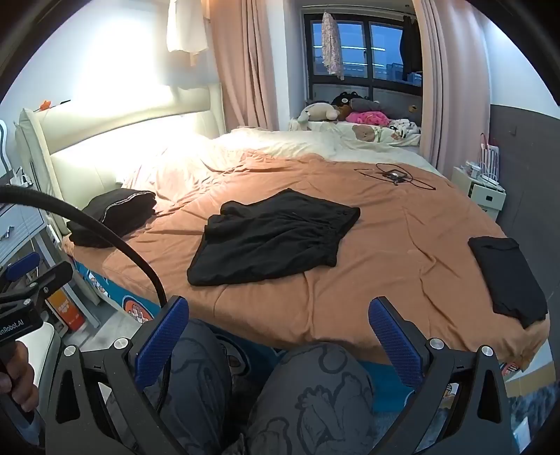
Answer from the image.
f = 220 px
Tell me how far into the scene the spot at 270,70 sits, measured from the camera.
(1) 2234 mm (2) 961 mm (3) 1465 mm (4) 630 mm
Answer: 3
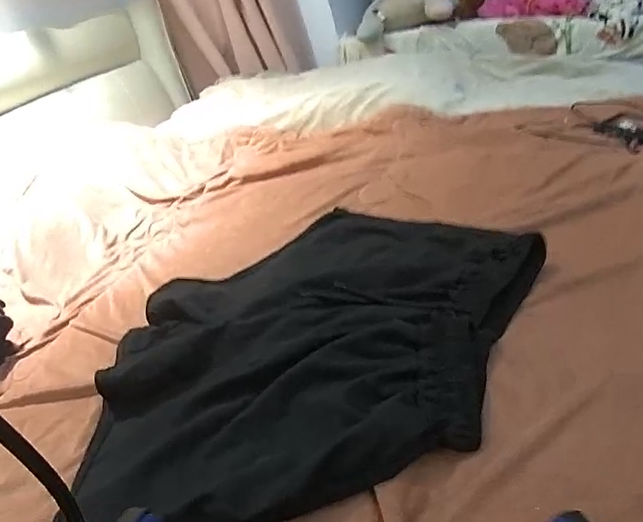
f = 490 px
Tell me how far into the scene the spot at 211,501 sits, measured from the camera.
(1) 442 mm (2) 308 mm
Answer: 2
